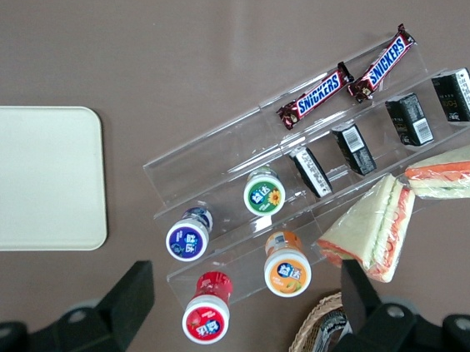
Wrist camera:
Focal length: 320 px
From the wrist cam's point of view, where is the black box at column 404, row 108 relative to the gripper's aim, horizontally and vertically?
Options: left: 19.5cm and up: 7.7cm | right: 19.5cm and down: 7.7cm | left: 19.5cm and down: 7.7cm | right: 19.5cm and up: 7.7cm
right: 19.5cm and up: 7.7cm
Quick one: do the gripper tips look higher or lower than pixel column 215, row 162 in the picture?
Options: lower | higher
lower
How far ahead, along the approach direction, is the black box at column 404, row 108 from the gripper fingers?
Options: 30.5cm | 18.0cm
30.5cm
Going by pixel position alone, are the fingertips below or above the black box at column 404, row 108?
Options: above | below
below
